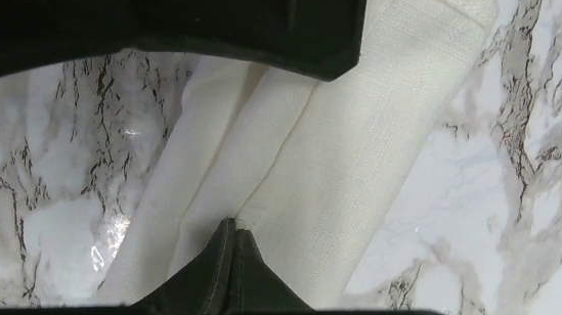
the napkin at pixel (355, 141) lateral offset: Right 45 mm.
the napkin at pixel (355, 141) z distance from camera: 155 mm.
